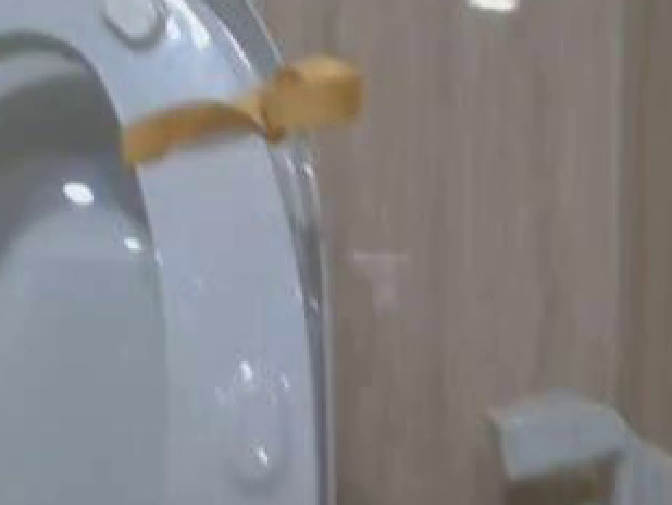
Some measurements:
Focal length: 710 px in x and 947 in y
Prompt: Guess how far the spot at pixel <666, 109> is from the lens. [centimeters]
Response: Around 62.4 centimeters.

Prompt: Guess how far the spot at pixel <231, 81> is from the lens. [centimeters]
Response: Around 44.1 centimeters.

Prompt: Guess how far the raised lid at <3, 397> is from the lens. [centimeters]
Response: Around 45.3 centimeters.

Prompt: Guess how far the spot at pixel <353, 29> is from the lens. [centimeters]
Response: Around 72.8 centimeters.

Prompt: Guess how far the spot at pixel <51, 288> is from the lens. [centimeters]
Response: Around 46.5 centimeters.

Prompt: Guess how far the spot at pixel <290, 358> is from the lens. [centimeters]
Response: Around 38.3 centimeters.

